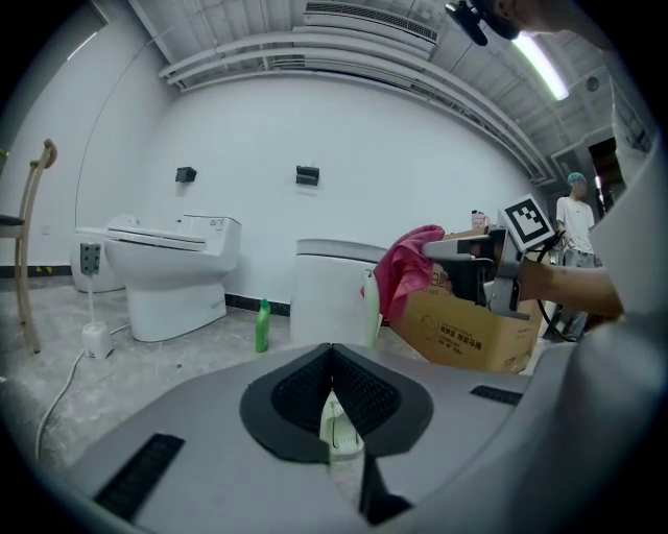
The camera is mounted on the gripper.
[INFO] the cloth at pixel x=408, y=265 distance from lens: 250 millimeters
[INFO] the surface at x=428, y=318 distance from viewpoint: 767 millimeters
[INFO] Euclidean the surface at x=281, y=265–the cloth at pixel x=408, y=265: 990 millimeters
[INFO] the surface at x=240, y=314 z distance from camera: 970 millimeters
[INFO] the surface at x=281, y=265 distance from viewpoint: 1110 millimeters
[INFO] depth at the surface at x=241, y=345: 616 millimeters
